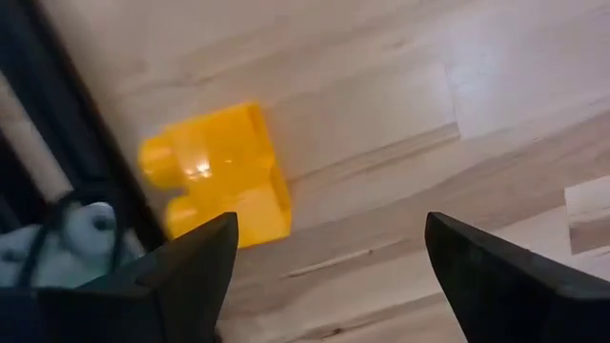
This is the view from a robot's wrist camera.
1. aim check on the yellow block near column 218, row 171, tolerance 20mm
nope
2. How far forward, along the gripper's axis, is the yellow block near column 218, row 171 from the tips of the jaws? Answer in a sentence.
The yellow block near column 218, row 171 lies ahead of the gripper tips, along the gripper axis, by 27mm.
